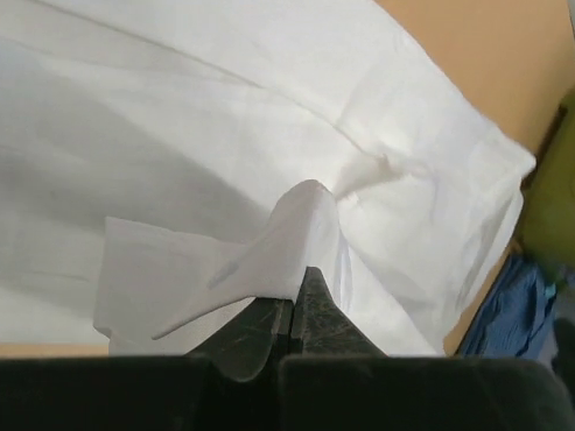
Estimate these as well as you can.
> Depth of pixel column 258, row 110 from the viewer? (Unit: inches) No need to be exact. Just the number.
11
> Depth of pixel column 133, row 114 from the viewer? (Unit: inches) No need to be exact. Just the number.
9
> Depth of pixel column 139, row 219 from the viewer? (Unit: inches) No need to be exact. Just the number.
10
